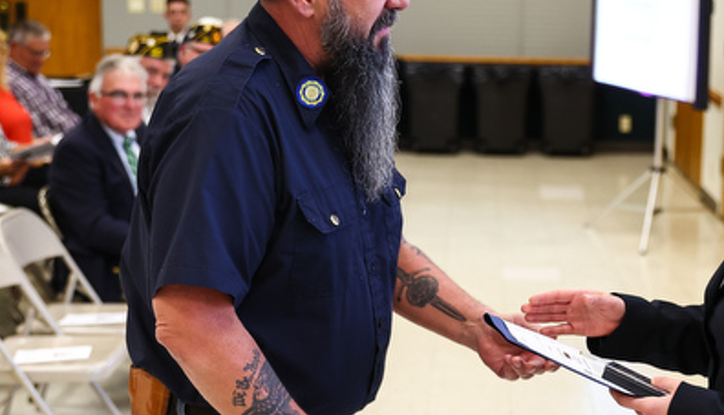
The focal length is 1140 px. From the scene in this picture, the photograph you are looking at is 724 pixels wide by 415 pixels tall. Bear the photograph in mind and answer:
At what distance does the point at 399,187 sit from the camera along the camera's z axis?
1.92 m

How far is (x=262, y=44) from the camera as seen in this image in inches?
66.8

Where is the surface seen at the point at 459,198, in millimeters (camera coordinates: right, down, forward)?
(774, -72, 8997)

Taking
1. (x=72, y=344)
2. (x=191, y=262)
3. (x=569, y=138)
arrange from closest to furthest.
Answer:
(x=191, y=262) < (x=72, y=344) < (x=569, y=138)

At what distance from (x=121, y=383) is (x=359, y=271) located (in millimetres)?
3405

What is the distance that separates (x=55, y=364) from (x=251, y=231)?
2.46 m

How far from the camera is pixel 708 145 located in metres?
8.57

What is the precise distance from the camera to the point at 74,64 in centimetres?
1242

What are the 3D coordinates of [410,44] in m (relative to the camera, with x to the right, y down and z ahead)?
(0.52, -1.75, 12.28)

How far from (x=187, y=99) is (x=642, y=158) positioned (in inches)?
405

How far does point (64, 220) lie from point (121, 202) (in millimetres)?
229

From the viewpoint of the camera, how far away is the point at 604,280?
20.8 ft

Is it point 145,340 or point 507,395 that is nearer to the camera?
point 145,340

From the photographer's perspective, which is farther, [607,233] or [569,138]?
[569,138]

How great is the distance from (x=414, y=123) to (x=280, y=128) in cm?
1000

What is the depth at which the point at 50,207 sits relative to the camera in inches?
192

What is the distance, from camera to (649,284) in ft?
20.3

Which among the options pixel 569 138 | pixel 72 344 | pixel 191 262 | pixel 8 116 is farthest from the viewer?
pixel 569 138

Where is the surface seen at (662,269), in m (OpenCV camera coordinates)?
(1.76, 0.36, 6.53)

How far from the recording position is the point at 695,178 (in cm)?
911

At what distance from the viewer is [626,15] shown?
7.49 m

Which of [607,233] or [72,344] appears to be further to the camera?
[607,233]

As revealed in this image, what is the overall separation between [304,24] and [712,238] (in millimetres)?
6206
